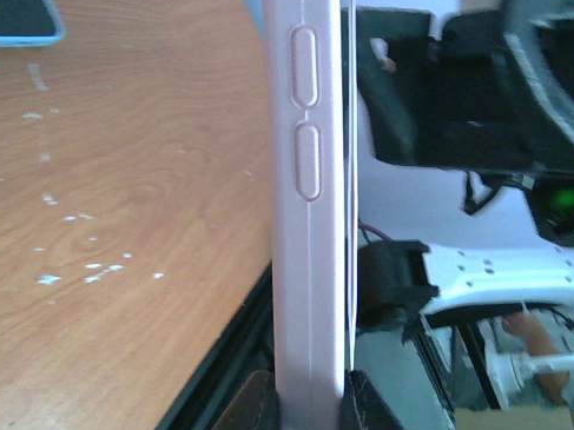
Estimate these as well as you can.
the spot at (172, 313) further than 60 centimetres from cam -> no
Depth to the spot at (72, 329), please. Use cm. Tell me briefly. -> About 29.0 centimetres from the camera.
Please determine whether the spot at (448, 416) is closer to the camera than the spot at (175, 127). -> no
